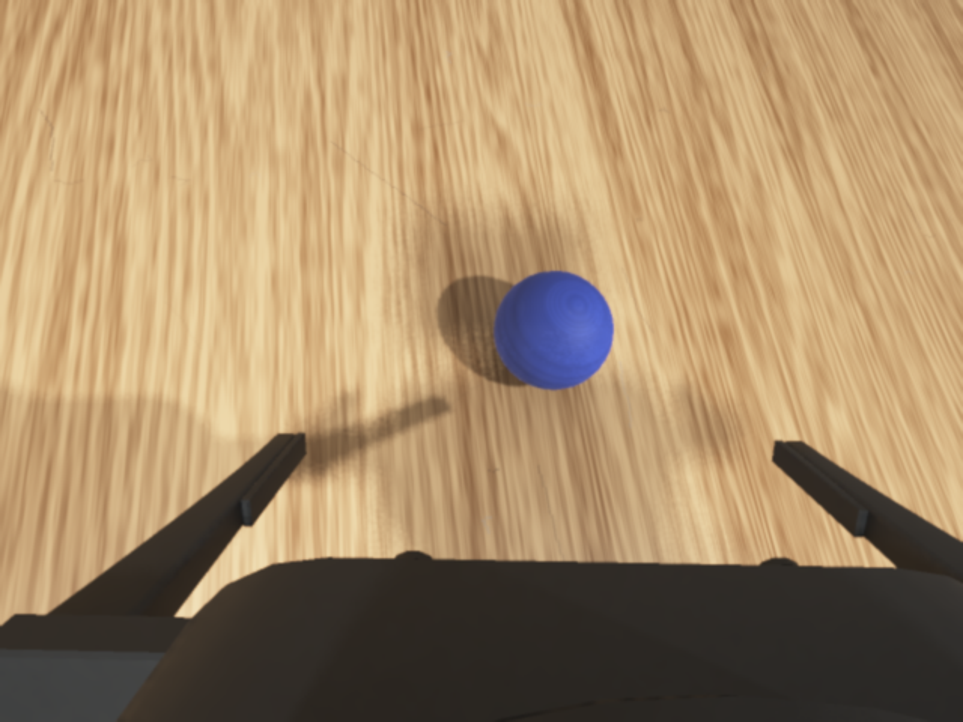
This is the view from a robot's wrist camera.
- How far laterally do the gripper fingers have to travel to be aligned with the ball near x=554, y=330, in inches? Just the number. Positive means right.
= 0.4
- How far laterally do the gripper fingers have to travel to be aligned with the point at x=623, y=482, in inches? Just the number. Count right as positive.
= 1.5
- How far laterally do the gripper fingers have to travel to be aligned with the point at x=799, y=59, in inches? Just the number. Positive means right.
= 6.5
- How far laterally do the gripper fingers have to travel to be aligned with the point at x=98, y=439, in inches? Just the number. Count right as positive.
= -4.7
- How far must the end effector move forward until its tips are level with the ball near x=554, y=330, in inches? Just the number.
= 2.3
